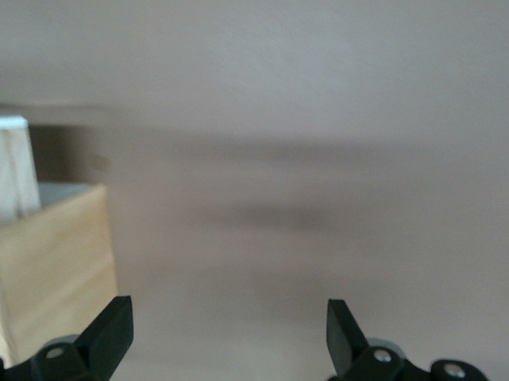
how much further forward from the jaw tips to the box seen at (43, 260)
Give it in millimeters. 211mm
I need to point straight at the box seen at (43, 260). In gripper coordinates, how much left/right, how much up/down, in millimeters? Left: 231mm; down: 52mm
